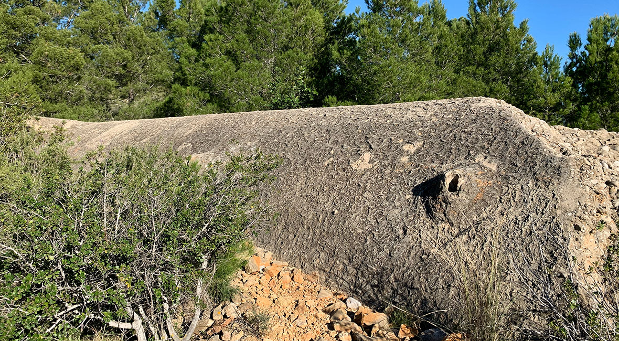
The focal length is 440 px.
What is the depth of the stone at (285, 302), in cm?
471.5
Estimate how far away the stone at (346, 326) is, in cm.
422.7
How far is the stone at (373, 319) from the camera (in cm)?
427.0
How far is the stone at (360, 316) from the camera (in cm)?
437.9
